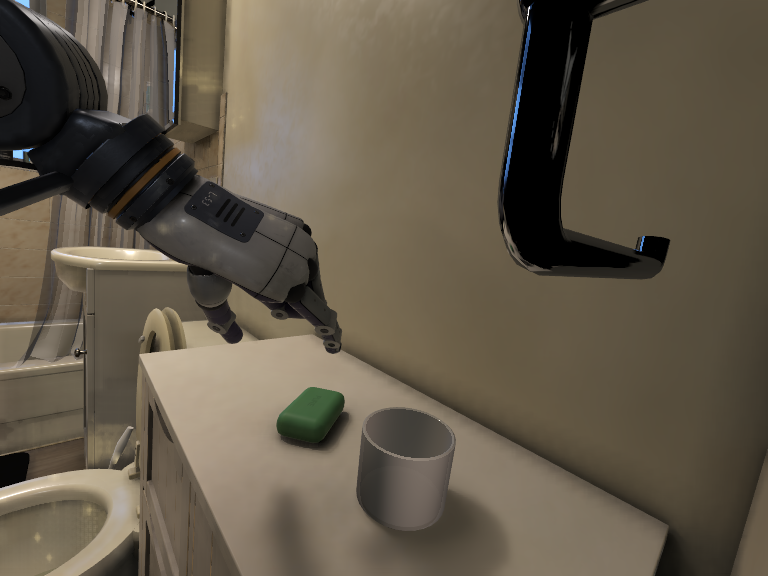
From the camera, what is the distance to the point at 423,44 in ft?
1.637

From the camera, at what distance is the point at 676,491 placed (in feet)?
0.964

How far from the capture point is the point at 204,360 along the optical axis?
0.528 metres

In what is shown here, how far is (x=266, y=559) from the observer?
0.733ft

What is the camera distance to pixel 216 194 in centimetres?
21.8

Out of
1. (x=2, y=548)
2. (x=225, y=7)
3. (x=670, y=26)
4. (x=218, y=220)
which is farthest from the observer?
(x=225, y=7)

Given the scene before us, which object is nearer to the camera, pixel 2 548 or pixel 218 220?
pixel 218 220

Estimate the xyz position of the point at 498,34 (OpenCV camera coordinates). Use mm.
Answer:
(139, -308, 412)

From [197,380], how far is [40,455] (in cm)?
157.8

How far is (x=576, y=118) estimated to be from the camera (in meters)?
0.349

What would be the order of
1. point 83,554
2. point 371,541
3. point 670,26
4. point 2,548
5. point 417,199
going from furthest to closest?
1. point 2,548
2. point 83,554
3. point 417,199
4. point 670,26
5. point 371,541

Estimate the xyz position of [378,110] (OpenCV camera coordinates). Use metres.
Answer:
(-0.009, -0.300, 0.573)

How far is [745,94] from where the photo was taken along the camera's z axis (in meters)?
0.262

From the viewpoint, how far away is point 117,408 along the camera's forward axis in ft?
3.557

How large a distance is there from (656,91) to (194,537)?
0.575m

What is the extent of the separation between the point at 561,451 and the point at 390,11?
675 mm

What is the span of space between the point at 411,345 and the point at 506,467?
0.703 ft

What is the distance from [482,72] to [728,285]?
1.140 ft

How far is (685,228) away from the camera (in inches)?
11.35

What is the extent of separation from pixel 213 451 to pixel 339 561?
165 mm

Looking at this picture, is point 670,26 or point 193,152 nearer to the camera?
point 670,26

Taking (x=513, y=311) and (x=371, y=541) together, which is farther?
(x=513, y=311)

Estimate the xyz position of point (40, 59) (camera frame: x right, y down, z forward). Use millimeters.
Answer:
(-152, -101, 150)
